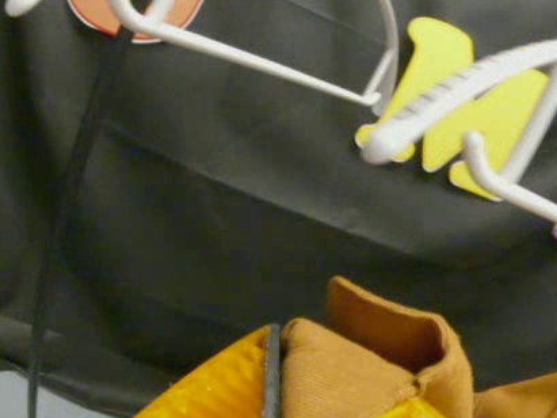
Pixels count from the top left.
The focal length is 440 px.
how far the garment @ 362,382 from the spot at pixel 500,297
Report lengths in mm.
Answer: 816
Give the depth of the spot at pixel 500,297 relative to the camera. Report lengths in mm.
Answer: 780
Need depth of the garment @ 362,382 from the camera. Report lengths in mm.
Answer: 102
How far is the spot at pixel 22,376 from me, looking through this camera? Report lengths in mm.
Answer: 972
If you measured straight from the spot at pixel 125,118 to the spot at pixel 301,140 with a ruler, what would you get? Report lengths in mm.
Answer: 289
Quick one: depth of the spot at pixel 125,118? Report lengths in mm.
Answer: 657
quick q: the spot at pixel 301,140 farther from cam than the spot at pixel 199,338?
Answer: no
